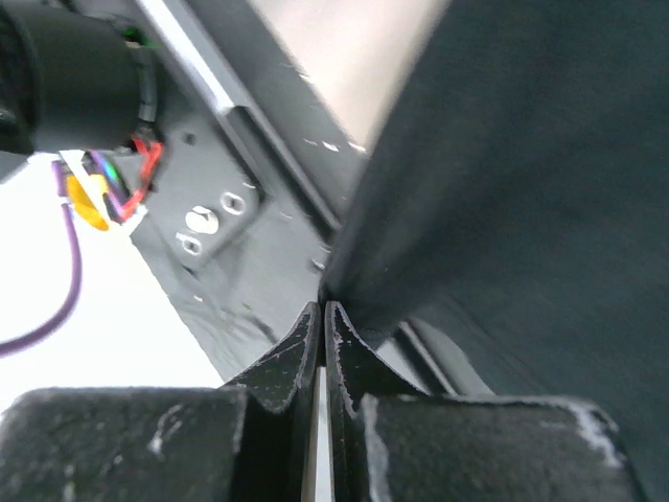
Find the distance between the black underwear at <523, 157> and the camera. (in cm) Approximately 15.1 centimetres
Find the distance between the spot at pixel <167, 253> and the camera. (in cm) Approximately 23.9 centimetres
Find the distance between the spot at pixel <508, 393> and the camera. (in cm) Approximately 18.0 centimetres
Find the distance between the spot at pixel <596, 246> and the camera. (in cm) Approximately 14.7 centimetres
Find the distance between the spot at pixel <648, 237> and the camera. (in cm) Approximately 13.8 centimetres
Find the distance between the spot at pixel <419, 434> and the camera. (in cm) Approximately 3.2 centimetres
